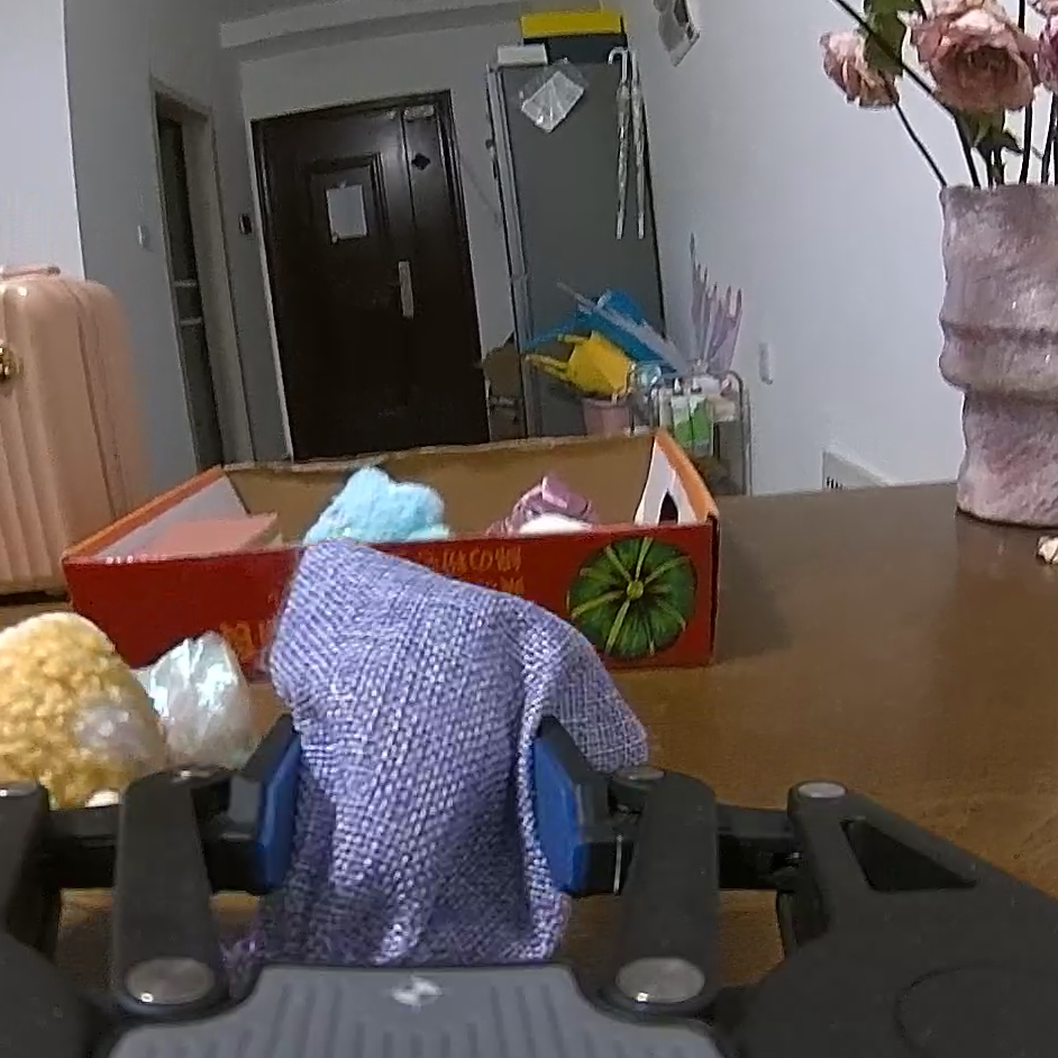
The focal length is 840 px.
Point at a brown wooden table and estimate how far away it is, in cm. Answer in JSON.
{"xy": [923, 741], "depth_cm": 27.6}
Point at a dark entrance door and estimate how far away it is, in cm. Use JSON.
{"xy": [368, 268], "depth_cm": 467.9}
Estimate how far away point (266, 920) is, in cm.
11.5
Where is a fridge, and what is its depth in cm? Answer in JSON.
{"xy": [569, 231], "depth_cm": 287.6}
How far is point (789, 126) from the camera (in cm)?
136.5
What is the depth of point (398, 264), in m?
4.663
